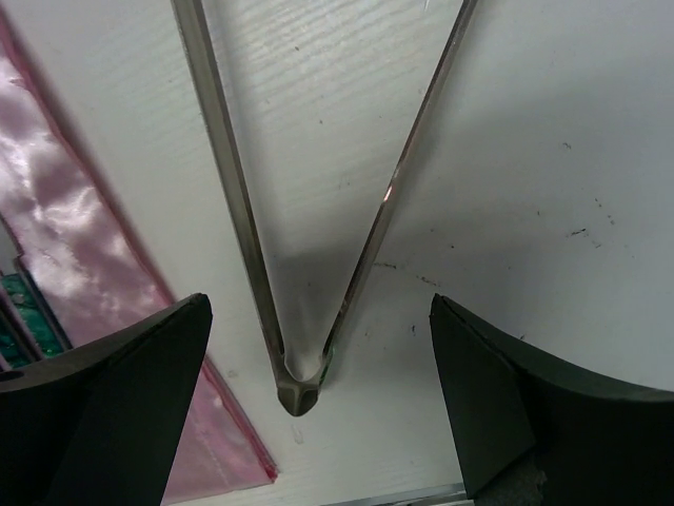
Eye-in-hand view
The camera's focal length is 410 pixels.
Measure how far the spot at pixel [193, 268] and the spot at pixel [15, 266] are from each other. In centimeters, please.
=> Approximately 9 centimeters.
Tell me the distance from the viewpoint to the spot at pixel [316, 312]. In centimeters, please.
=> Approximately 20 centimeters.
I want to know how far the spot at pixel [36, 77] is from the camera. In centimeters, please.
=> Approximately 17 centimeters.
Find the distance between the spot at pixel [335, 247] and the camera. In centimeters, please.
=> Approximately 19 centimeters.
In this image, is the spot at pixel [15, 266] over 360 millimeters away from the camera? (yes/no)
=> No.
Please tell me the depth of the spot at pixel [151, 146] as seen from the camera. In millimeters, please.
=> Approximately 177 millimeters.
